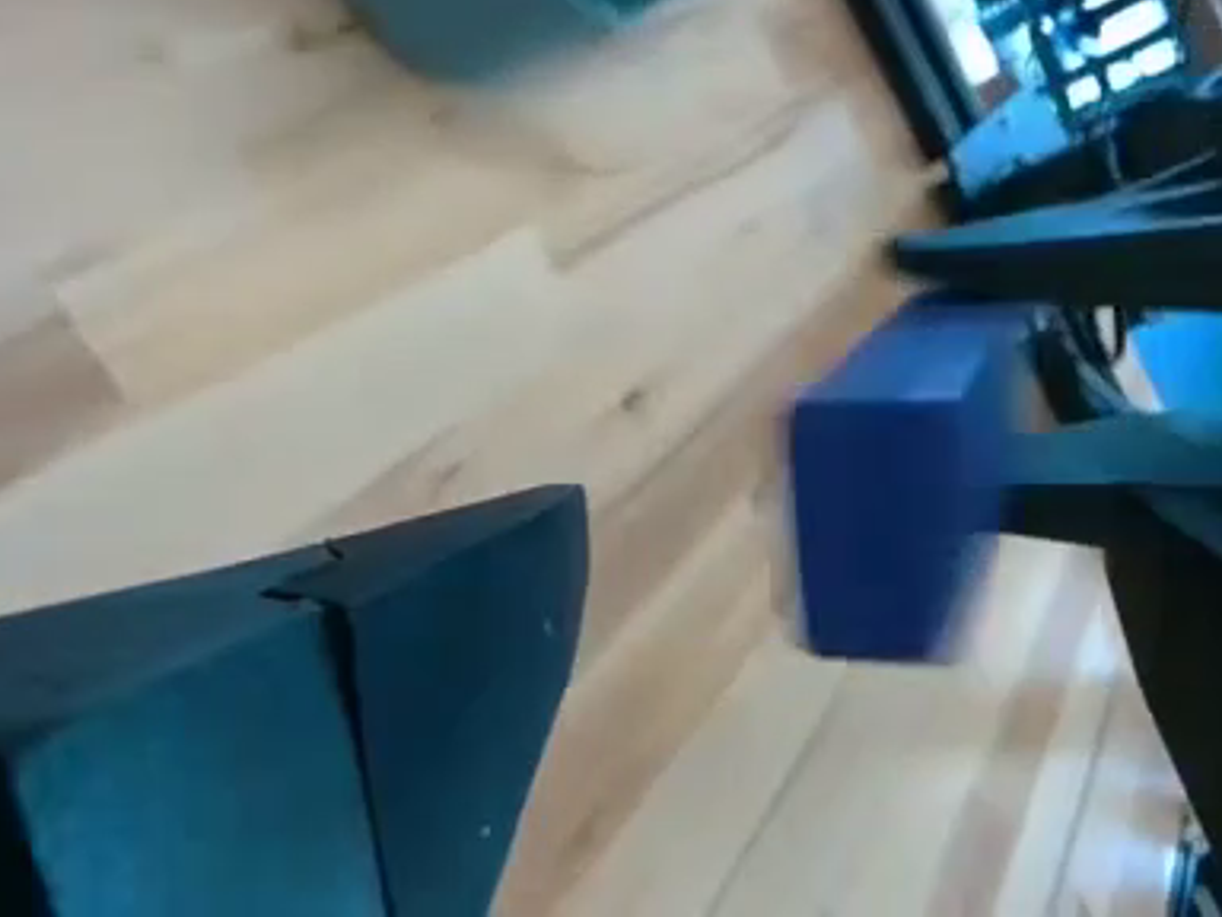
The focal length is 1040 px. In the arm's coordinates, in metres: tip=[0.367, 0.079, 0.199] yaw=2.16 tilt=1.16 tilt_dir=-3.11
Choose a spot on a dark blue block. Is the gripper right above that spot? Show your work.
Dark blue block: at (905, 425)
Spot straight below the gripper: (838, 537)
Error right in the image ≈ -0.004 m
Error up in the image ≈ 0.008 m
Image right, in the arm's axes = (cos(yaw), sin(yaw)) = (cos(2.16), sin(2.16)) = (-0.556, 0.831)
Image up, in the arm's axes = (-sin(yaw), cos(yaw)) = (-0.831, -0.556)
Move = error right × image right + error up × image up = -0.004 × (-0.556, 0.831) + 0.008 × (-0.831, -0.556) = (-0.004, -0.008) m
Goal = tip + move = (0.367, 0.079) + (-0.004, -0.008) = (0.363, 0.071) m
Distance to move = √((-0.004)² + (-0.008)²) = 0.009 m
Lined up (within 0.02 m)? 0.009 < 0.02, so yes
